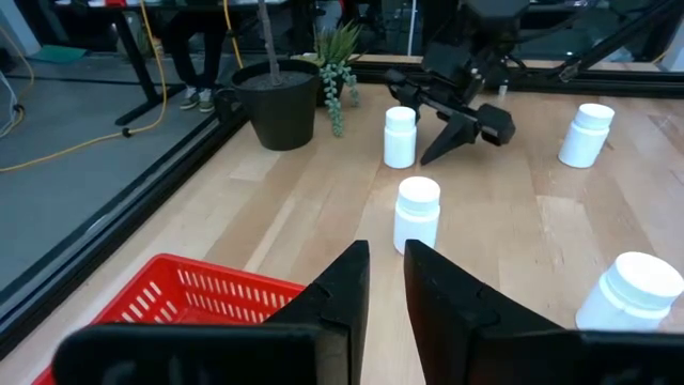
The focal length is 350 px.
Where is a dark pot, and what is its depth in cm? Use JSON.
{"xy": [279, 106], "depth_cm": 43.6}
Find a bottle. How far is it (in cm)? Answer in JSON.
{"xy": [400, 116], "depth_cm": 40.7}
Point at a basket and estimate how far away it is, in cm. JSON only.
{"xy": [184, 290], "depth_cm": 28.2}
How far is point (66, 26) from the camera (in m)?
3.483
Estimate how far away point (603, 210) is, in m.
0.363
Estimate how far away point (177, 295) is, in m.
0.283
